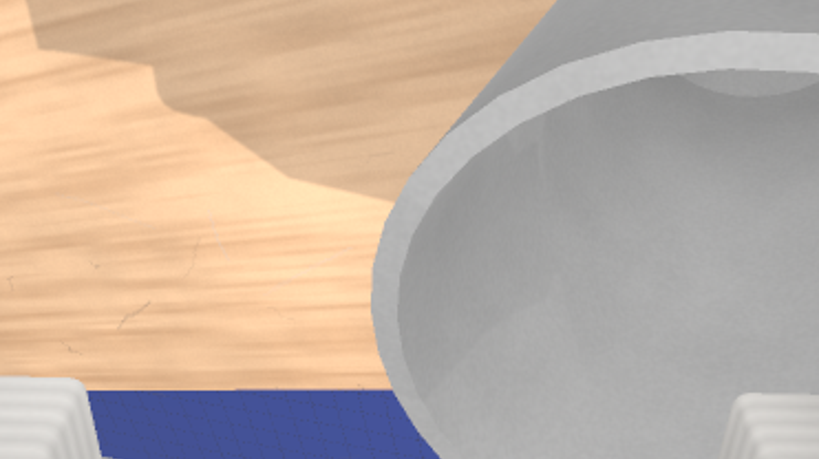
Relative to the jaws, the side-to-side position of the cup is 0.05 m right.
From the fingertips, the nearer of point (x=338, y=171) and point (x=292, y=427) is point (x=338, y=171).
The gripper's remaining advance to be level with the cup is 0.05 m.
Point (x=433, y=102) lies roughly 0.11 m from the fingertips.
